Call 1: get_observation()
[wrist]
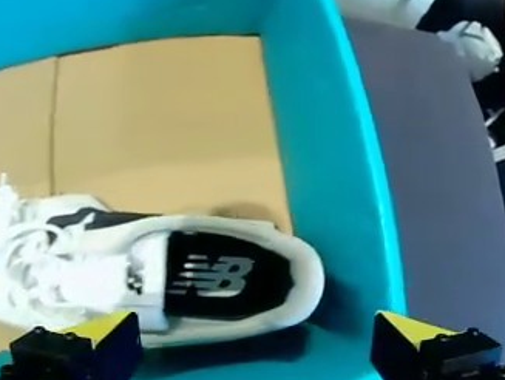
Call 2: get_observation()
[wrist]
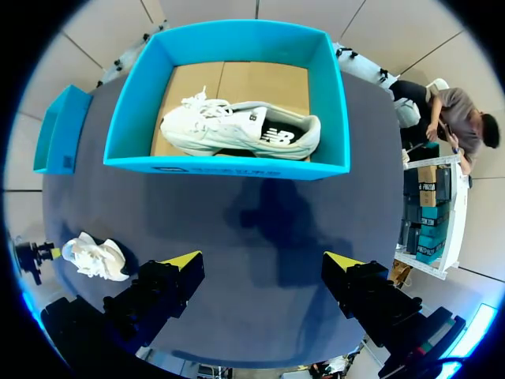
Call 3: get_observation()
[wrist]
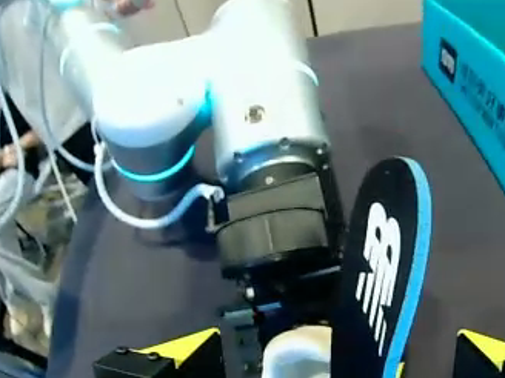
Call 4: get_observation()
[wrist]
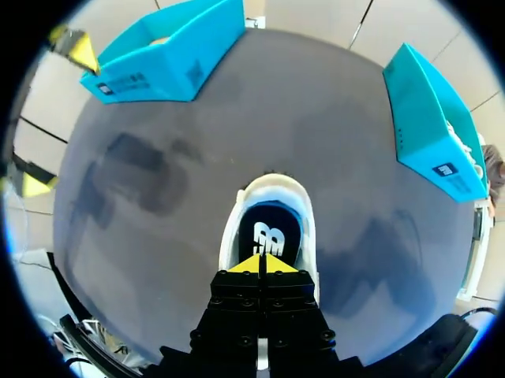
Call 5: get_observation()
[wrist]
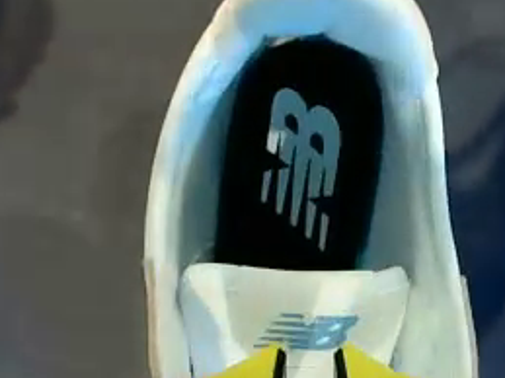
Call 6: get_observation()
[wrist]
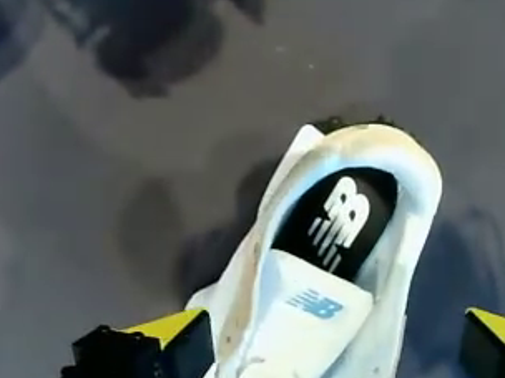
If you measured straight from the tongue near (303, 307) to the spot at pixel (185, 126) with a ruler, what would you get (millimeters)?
157 millimetres
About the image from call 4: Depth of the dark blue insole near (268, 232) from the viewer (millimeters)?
135 millimetres
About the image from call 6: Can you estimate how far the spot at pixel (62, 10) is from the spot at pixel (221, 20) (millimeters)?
159 millimetres
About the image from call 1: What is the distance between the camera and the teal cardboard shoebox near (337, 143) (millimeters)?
189 millimetres
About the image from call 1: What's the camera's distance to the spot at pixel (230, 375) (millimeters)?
167 millimetres
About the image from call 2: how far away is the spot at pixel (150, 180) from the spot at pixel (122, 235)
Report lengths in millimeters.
173 millimetres
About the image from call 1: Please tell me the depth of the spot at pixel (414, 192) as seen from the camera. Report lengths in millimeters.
324 millimetres
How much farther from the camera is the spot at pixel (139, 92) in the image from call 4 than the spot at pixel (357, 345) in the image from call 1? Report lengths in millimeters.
42 millimetres
